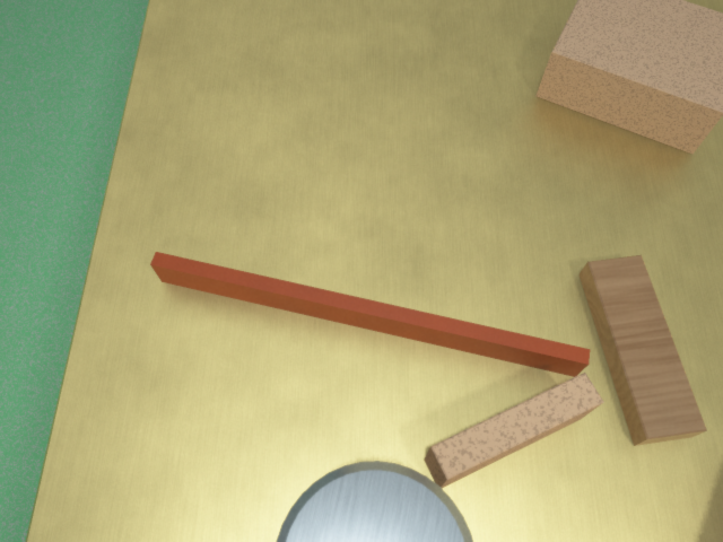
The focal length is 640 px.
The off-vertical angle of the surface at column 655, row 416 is 90°.
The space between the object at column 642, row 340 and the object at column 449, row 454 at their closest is 2.5 centimetres.
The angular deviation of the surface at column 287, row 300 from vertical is 1°.
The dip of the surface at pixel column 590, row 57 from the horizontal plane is 1°.
